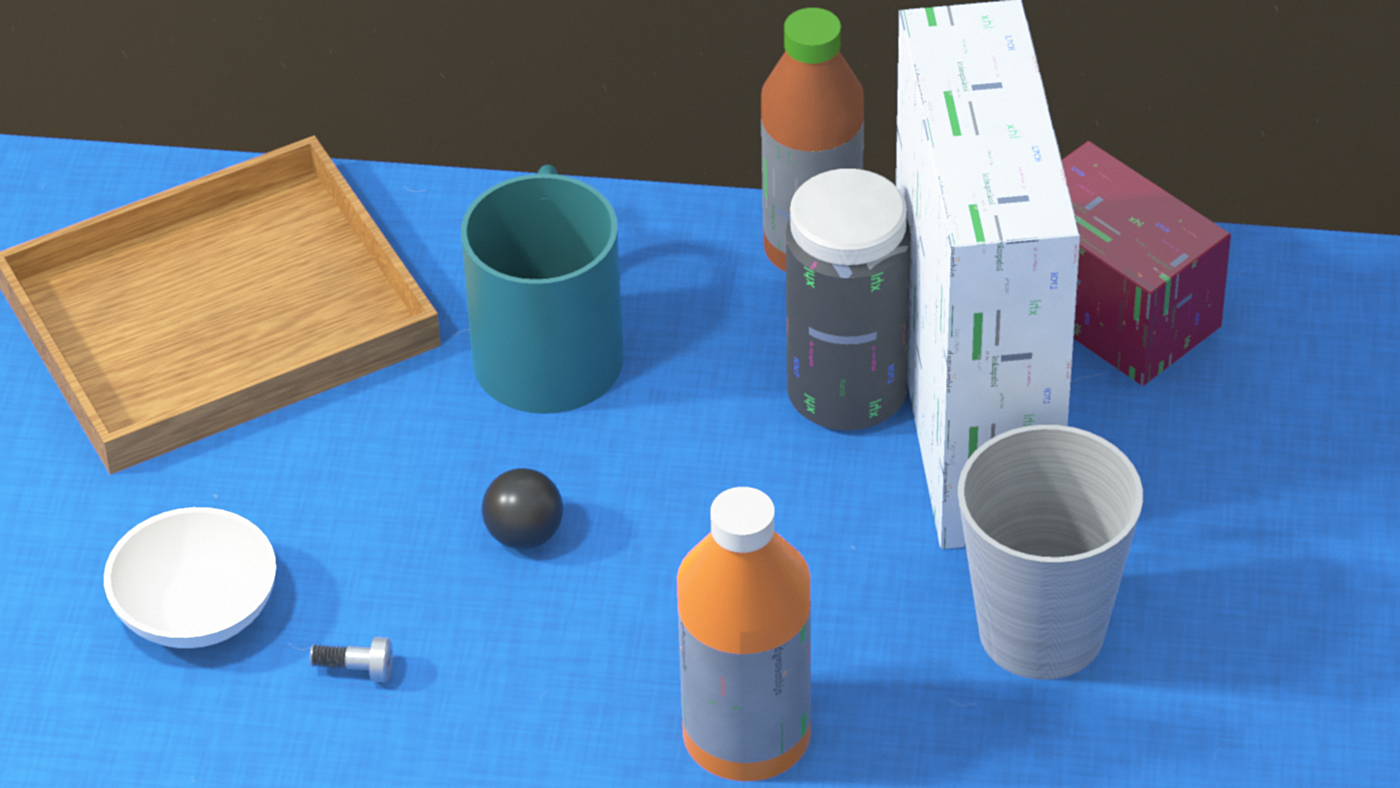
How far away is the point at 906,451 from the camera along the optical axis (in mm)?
2204

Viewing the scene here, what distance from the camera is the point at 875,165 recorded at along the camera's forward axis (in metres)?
2.81

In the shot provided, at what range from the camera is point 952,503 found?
2130 millimetres

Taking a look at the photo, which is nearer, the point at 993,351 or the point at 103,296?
the point at 993,351

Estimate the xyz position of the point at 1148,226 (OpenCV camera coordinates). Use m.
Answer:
(0.241, -0.090, 2.214)

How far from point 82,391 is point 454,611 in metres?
0.25

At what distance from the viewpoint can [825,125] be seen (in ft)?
7.26

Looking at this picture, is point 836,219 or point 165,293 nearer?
point 836,219

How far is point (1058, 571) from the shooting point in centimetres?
201.4

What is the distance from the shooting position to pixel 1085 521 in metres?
2.10

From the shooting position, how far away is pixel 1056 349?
205.4 cm

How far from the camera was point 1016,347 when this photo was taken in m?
2.05

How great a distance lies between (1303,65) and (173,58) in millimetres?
765

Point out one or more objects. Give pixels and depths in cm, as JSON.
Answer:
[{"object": "cup", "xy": [1047, 516], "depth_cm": 210.4}, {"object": "ball", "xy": [522, 508], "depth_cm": 213.2}]

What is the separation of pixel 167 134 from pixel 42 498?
0.72m

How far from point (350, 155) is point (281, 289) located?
1.896 feet

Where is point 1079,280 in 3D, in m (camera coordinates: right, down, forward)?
(0.205, -0.061, 2.223)

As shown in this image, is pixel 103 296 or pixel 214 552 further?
pixel 103 296
